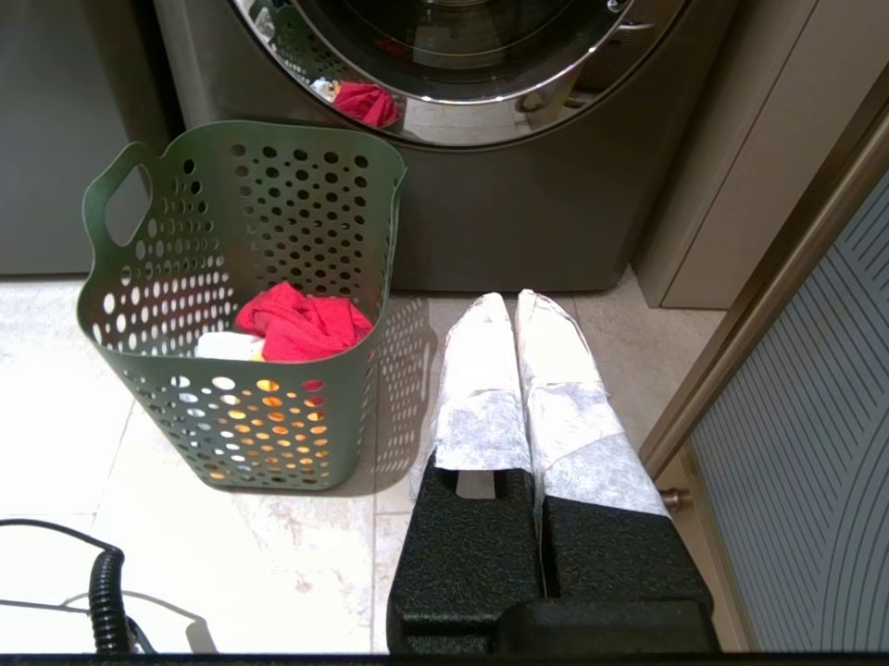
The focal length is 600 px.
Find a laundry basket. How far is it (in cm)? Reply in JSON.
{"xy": [256, 435], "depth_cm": 62.2}
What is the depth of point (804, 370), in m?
0.515
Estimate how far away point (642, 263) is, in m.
1.059
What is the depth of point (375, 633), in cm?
65.4
